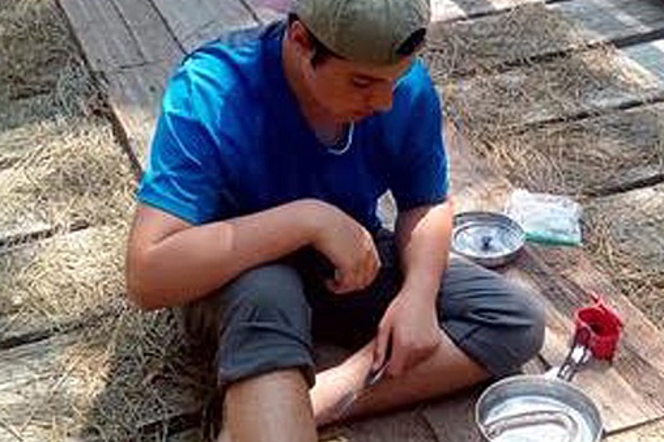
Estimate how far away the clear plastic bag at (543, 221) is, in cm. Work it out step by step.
Edge pixels: (504, 212), (581, 224)
Real size ≈ 17.4 cm
Size in pixels = sqrt((581 - 504)^2 + (224 - 212)^2) = 78 px
Focal length ≈ 1190 px
Depth = focal length * real size / size in pixels = 1190 * 17.4 / 78 = 265.5 cm
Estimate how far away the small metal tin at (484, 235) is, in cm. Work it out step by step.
Edge pixels: (451, 239), (526, 239)
Real size ≈ 15.8 cm
Size in pixels = 526 - 451 = 75 px
Depth = focal length * real size / size in pixels = 1190 * 15.8 / 75 = 250.7 cm
